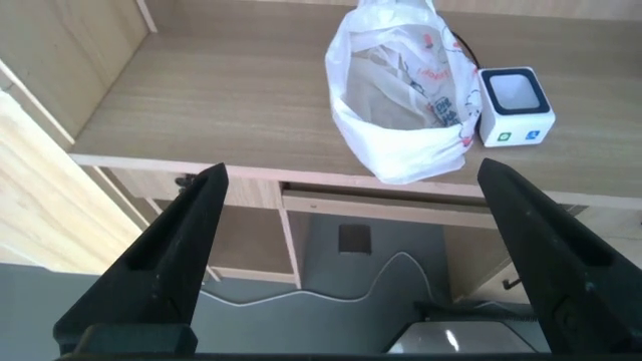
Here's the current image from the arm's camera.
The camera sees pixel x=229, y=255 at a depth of 1026 mm.
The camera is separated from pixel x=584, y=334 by 78 mm.
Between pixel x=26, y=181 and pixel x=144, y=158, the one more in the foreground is pixel x=144, y=158.
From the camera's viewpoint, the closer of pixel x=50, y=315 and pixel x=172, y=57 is pixel x=172, y=57.
